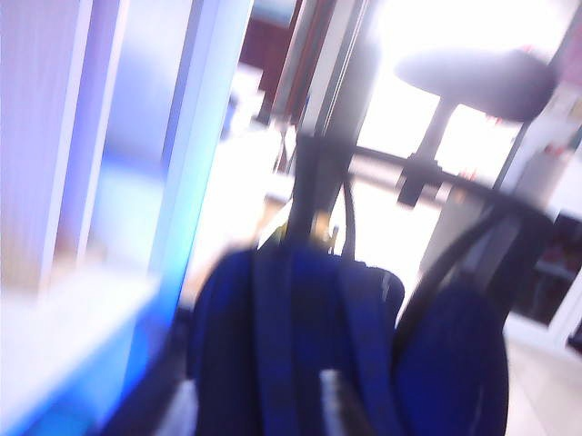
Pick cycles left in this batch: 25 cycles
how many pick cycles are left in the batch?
There are 25 cycles left in the batch.
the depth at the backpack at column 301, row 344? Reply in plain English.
The backpack at column 301, row 344 sits 60 cm from the camera.
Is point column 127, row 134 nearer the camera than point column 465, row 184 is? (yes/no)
yes
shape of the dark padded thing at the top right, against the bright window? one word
Oval
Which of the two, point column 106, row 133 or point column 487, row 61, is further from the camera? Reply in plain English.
From the camera's viewpoint, the farther of point column 106, row 133 and point column 487, row 61 is point column 487, row 61.
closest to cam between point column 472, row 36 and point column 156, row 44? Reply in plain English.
Of the two, point column 472, row 36 and point column 156, row 44, the one nearest the camera is point column 156, row 44.
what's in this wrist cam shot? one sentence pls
A blurry, overexposed indoor view with dark blue bags that have straps hanging by a chair, pale shelving on the left and a bright window behind.
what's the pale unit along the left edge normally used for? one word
Storage
